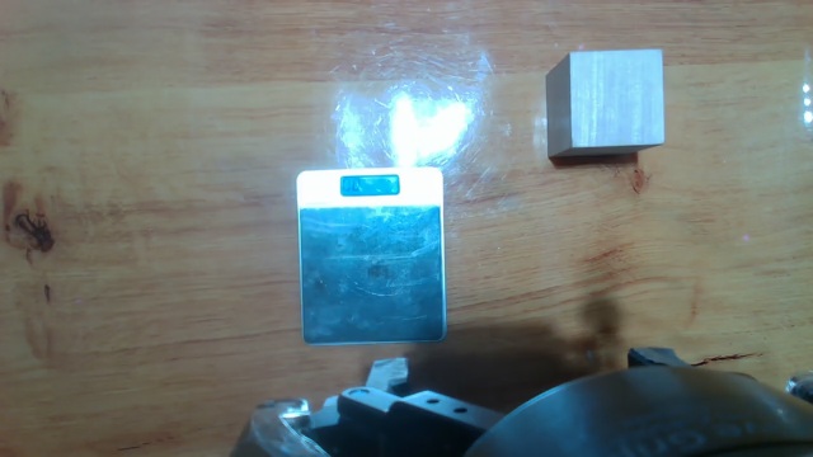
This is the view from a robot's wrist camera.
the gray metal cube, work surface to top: 0.06 metres
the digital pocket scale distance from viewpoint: 0.41 metres
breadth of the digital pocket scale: 0.10 metres
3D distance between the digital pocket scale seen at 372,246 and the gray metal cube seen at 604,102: 0.18 metres
